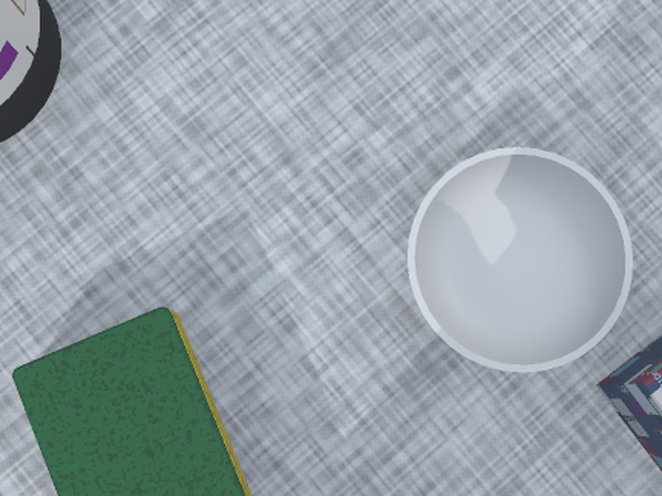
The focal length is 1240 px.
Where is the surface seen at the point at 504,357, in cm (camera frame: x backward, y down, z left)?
(-50.2, 4.4, -7.0)

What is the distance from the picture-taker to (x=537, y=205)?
1.708 feet

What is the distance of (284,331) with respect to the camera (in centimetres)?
51.9

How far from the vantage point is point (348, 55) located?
1.750 feet

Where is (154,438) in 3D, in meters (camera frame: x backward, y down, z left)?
(-0.482, 0.073, 0.068)

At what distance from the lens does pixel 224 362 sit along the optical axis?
51.8 cm

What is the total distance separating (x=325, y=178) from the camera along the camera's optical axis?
20.75 inches

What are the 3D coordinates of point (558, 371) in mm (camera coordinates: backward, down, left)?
(-517, 52, -95)

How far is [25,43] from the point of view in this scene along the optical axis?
47.7 cm

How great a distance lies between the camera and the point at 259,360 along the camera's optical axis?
518 mm

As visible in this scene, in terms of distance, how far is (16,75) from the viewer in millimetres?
482

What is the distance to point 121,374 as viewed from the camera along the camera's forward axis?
1.592 feet
